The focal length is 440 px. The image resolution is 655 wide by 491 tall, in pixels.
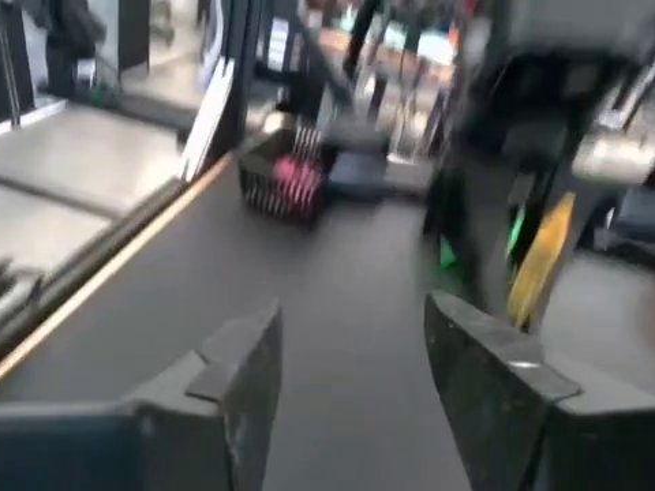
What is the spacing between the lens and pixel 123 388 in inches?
10.24

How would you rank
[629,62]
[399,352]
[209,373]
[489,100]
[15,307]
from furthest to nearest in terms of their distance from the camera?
[399,352], [15,307], [489,100], [629,62], [209,373]

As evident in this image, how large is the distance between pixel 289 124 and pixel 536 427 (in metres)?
0.540

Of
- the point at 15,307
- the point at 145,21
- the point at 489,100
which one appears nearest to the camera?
the point at 489,100

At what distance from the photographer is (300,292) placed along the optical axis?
0.376 metres

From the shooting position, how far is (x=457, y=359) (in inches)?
3.35

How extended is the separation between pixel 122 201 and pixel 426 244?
160.5 cm

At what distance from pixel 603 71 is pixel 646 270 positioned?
52.0 cm

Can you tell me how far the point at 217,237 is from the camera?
0.416 metres

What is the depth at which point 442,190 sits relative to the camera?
202 millimetres

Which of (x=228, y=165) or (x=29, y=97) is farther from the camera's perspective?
(x=29, y=97)

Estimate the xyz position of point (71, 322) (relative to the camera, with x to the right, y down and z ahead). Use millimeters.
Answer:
(-173, 52, 292)

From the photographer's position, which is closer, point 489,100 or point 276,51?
point 489,100

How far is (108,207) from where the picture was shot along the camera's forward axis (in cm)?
173.6

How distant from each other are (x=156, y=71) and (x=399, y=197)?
3350 mm

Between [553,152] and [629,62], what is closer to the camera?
[629,62]

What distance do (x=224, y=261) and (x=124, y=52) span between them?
305.8 centimetres

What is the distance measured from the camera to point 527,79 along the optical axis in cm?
17.4

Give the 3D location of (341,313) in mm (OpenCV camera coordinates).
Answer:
(11, 55, 367)

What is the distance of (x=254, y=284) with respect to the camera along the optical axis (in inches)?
14.59

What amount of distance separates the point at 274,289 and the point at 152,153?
2.076 meters

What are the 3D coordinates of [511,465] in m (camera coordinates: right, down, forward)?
(0.028, 0.034, 0.069)

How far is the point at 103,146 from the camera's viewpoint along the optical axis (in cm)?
214.7
